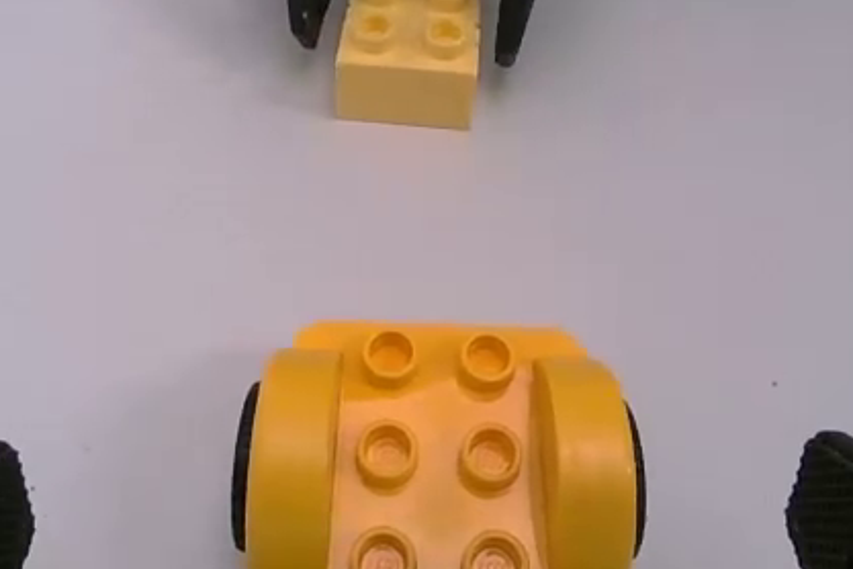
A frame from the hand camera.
What is the distance that the fingertips are from the yellow block located at (479, 434) (centimetres)? Format: JSON Answer: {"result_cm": 3.1}
